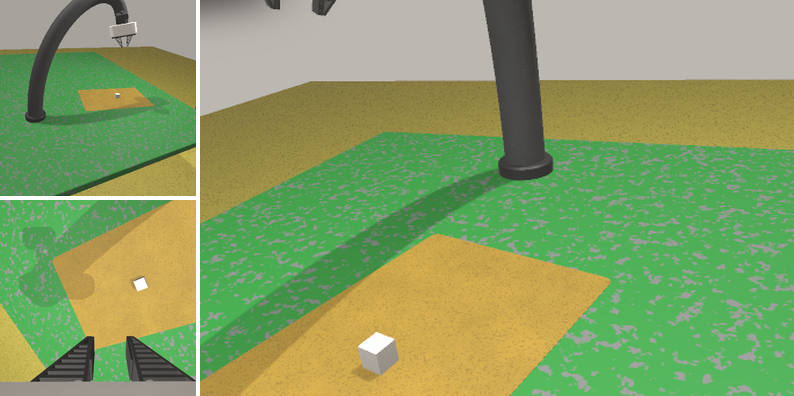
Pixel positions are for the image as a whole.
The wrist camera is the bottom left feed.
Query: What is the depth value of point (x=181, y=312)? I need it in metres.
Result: 0.420 m.
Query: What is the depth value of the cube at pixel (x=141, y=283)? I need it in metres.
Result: 0.407 m.
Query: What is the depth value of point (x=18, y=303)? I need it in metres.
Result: 0.537 m.
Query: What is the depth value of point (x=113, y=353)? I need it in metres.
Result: 0.493 m.
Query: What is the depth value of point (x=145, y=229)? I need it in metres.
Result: 0.399 m.
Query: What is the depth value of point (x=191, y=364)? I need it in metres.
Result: 0.443 m.
